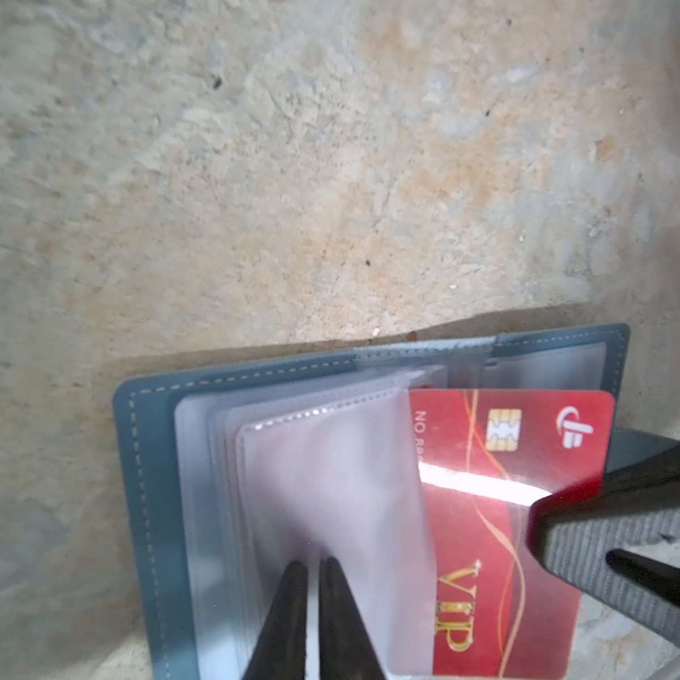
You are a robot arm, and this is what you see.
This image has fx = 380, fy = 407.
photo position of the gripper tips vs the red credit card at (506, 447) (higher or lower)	lower
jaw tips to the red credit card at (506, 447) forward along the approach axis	19mm
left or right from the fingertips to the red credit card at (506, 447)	right
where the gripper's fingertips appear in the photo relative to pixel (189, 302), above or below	below
